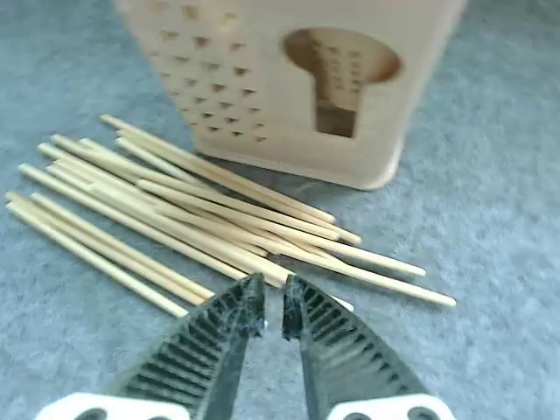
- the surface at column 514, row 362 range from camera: 21 centimeters
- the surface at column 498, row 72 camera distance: 28 centimeters
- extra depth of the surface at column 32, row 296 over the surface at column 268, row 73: 8 centimeters
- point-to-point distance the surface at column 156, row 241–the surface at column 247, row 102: 12 centimeters
